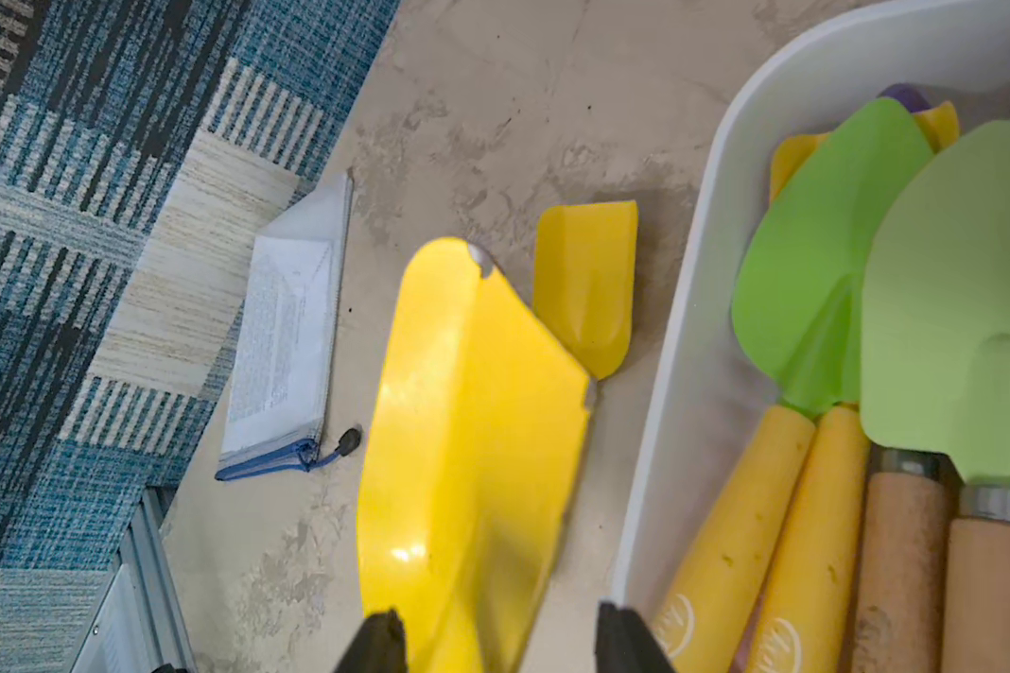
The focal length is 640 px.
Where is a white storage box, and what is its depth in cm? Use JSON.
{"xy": [950, 39], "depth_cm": 21.2}
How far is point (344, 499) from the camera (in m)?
0.456
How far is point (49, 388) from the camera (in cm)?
61.9
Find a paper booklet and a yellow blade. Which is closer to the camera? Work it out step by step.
Paper booklet: at (294, 275), depth ≈ 59.7 cm
Yellow blade: at (584, 235), depth ≈ 34.3 cm
Comparison: 34.3 < 59.7
Closer to the camera: yellow blade
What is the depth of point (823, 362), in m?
0.221
